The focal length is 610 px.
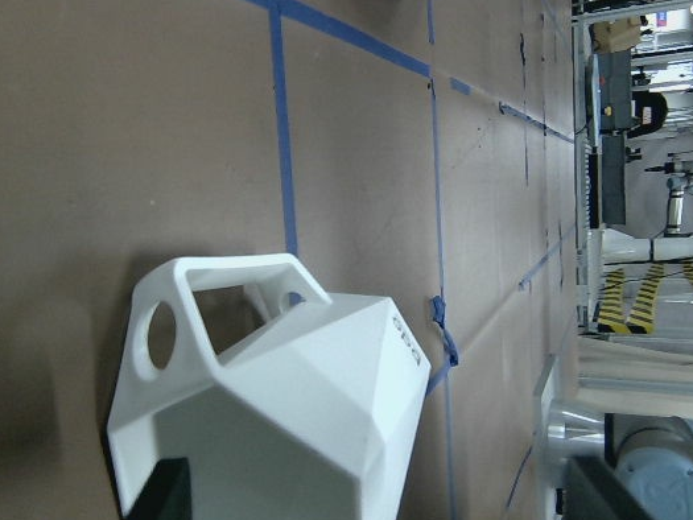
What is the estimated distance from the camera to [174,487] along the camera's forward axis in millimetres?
132

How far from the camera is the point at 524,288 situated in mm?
943

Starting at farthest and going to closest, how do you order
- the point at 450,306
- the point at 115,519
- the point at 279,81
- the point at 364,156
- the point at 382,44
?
the point at 450,306
the point at 382,44
the point at 364,156
the point at 279,81
the point at 115,519

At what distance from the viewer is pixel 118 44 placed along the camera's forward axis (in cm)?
17.5

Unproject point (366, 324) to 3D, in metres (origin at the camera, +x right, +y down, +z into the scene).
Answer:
(0.006, 0.021, 0.200)

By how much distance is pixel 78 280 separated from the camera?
16.2 centimetres

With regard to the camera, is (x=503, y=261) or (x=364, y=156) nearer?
(x=364, y=156)

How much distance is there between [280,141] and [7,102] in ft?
0.456

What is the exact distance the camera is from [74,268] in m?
0.160

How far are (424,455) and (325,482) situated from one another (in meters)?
0.361

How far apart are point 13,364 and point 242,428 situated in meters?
0.056

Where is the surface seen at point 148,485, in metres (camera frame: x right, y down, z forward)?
(-0.042, 0.048, 0.131)

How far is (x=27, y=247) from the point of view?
0.147 metres

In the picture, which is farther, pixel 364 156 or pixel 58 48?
pixel 364 156

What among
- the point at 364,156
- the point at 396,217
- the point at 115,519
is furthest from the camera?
the point at 396,217

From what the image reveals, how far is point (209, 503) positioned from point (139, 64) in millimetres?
129

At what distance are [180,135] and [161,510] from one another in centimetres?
12.3

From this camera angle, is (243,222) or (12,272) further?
(243,222)

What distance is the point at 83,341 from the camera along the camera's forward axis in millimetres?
163

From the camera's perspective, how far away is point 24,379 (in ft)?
0.479

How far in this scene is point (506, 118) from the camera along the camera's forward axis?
84.9 cm

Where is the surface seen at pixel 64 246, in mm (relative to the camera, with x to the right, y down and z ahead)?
(-73, -4, 157)
